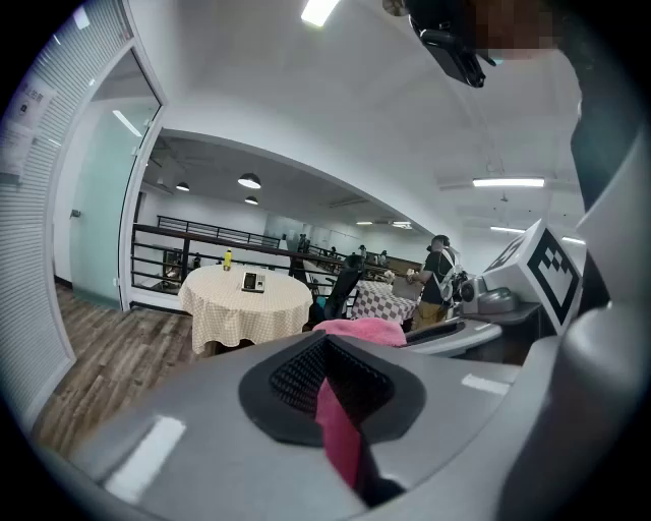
[request] How far does point (x=357, y=138) lie from the point of view of this shot? Answer in feet. Number only.
[reply] 7.9
[request] How far is point (x=201, y=178) from where the picture was taken? Answer in feet. Number only.
[reply] 17.7
[request] Let me know the depth of point (x=224, y=211). Answer in feet. Number only.
[reply] 22.0
[request] Could you check which is nearer to the camera, point (x=383, y=158) or point (x=336, y=213)?
[reply] point (x=383, y=158)
[request] Looking at this photo, would you say point (x=393, y=250) is nearer to the camera than point (x=333, y=129)?
[reply] No
[request] How far do you reckon point (x=383, y=158) is from point (x=333, y=129)? Answer in feet. Number only.
[reply] 4.1
